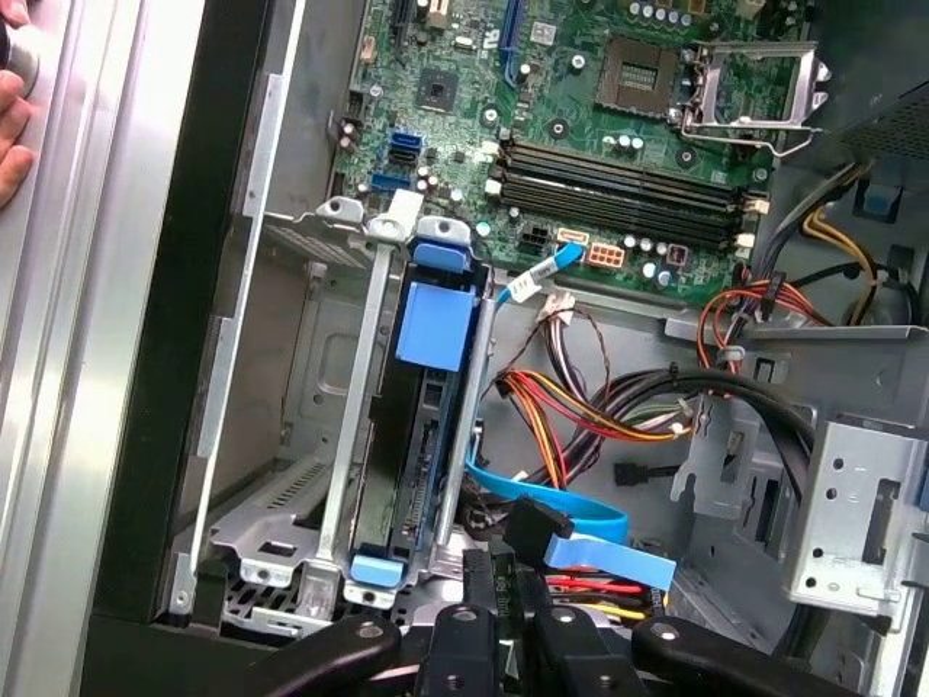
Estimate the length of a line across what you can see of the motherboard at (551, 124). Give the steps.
Real size ≈ 24.1 cm
Edge pixels: (350, 94), (772, 157)
Size in the image = √((772 - 350)² + (157 - 94)²) = 427 px
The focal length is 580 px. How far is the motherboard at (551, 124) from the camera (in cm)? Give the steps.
Depth = focal length × real size / size in the image = 580 × 24.1 / 427 = 32.7 cm
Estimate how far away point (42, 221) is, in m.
0.345
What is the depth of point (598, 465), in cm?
34.9
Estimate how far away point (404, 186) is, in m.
0.322
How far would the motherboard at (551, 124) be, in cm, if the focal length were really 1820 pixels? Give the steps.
Depth = focal length × real size / size in the image = 1820 × 24.1 / 427 = 102.7 cm
